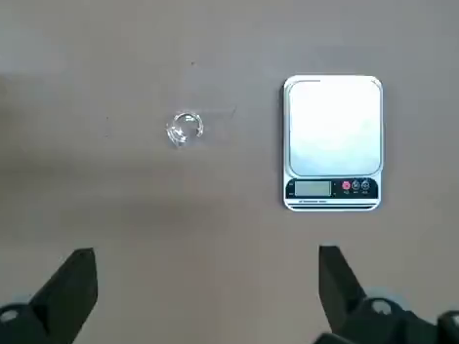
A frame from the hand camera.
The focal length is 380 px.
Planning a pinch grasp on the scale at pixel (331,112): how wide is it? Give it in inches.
5.7
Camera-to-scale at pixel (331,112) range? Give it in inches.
21.7
